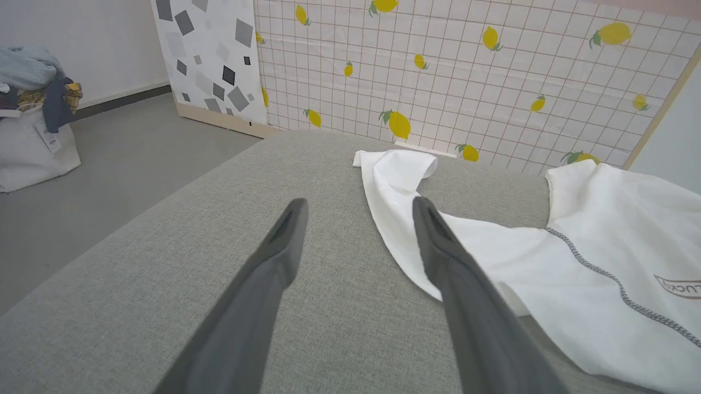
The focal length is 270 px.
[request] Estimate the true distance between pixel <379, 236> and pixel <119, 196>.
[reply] Roughly 102.6 cm.
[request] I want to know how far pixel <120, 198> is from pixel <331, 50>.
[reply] Best guess: 86.9 cm.
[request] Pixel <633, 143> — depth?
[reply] That's 71.5 cm.
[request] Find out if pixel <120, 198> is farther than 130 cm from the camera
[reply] no
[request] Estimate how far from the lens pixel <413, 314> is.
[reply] Around 19.4 cm.
